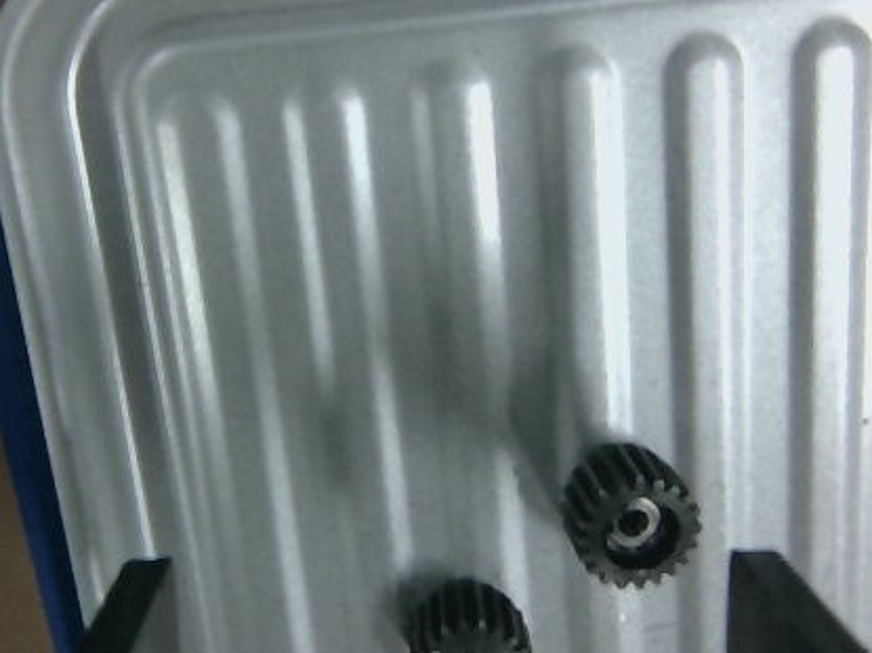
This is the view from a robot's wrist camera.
What's the minimum gripper opening that fits around the small black toothed gear at (x=633, y=515)? A rough figure will do.

0.02 m

